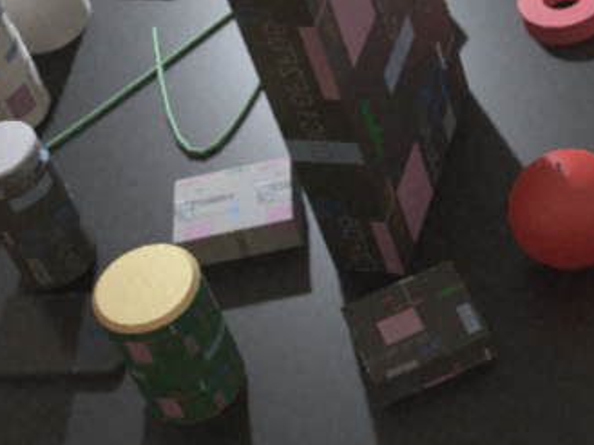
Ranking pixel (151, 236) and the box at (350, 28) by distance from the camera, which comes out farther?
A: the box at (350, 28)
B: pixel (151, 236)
B
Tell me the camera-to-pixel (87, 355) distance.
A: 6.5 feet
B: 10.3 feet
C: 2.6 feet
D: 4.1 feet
D
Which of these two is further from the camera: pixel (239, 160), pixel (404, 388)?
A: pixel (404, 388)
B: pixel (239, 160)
B
